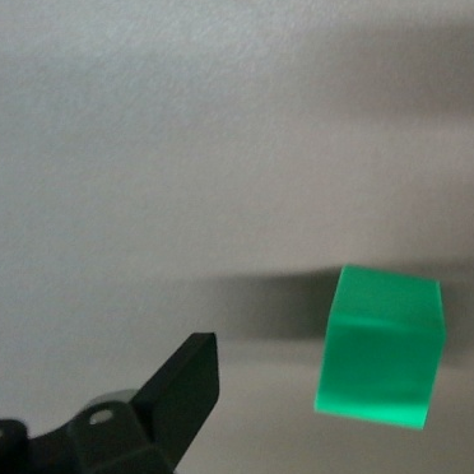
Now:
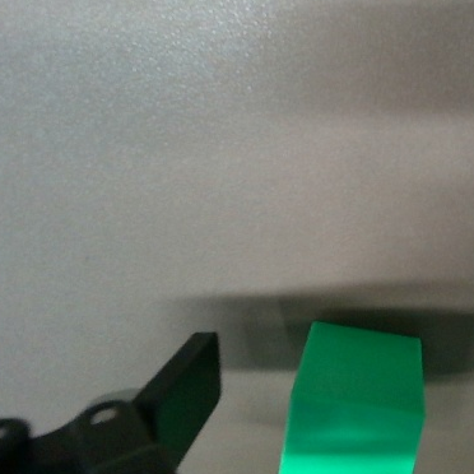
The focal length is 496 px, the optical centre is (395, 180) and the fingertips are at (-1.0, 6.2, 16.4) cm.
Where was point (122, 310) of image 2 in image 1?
[144, 293]
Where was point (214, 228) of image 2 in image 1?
[238, 215]
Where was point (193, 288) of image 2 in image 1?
[216, 269]
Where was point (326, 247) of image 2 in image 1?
[348, 230]
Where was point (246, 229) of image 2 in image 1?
[270, 215]
